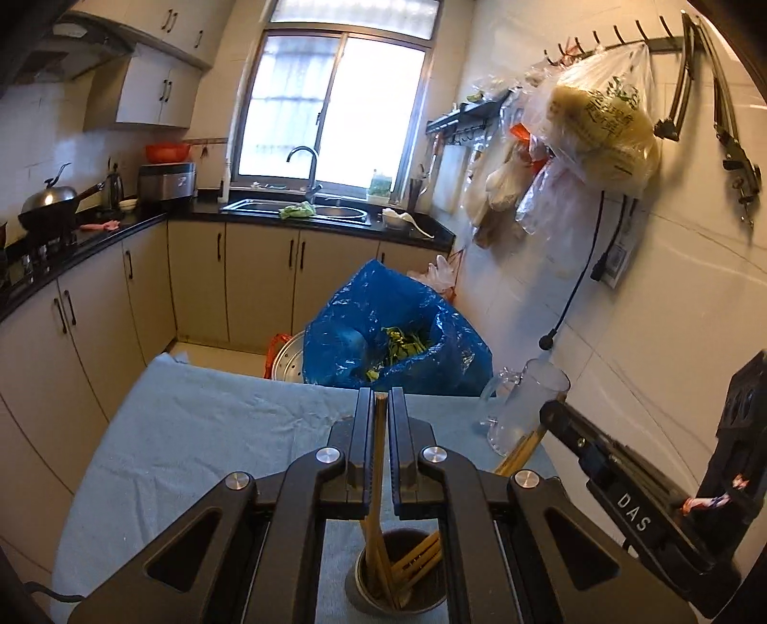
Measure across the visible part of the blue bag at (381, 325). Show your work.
Actual size ≈ 41.5 cm
Edges: (311, 320), (478, 333)
Size in the image = √((478 - 311)² + (333 - 320)²) = 168 px
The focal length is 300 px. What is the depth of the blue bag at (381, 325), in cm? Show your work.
Distance = focal length × actual size / size in the image = 300 × 41.5 / 168 = 74.1 cm
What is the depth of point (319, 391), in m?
0.462
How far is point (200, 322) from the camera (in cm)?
142.2
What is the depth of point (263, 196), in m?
1.585
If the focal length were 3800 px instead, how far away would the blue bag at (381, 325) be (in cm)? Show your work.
Distance = focal length × actual size / size in the image = 3800 × 41.5 / 168 = 938.7 cm
